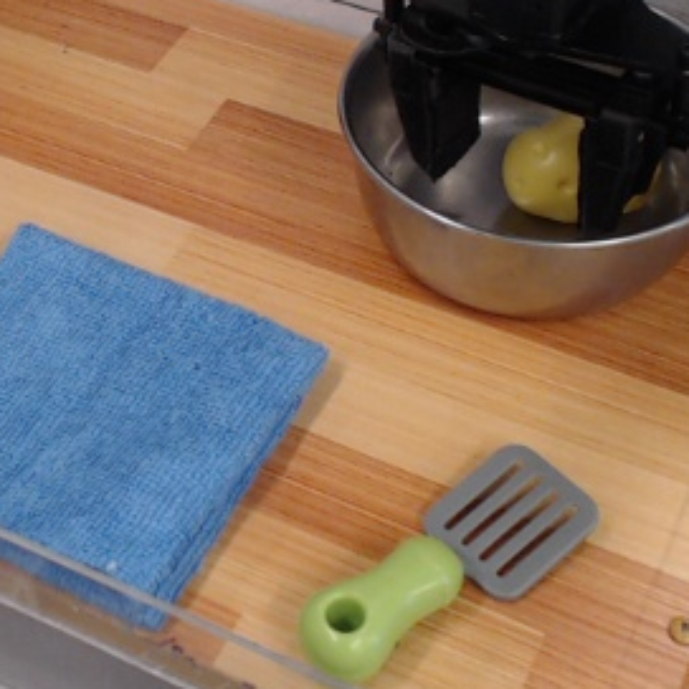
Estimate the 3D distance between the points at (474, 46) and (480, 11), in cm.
2.5
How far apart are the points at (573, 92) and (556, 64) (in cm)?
1.2
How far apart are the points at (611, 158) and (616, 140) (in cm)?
0.7
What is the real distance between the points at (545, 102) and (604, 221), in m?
0.038
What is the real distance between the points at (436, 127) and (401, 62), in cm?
2.7
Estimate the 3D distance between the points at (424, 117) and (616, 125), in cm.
6.6
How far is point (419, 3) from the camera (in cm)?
44.2
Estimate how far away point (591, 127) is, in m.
0.421
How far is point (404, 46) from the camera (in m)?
0.450
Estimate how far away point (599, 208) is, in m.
0.441
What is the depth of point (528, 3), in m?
0.411
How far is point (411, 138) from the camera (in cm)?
47.4
